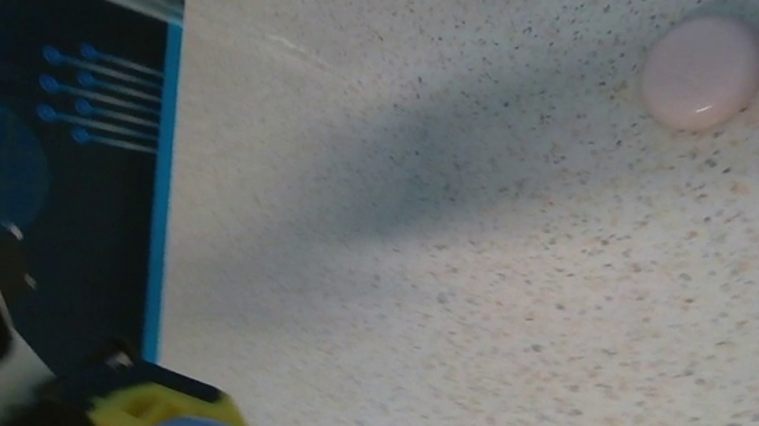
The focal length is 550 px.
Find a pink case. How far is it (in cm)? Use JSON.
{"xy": [704, 71], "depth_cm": 22.7}
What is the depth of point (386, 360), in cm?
37.6
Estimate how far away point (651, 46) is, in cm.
26.4
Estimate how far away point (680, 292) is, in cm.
24.5
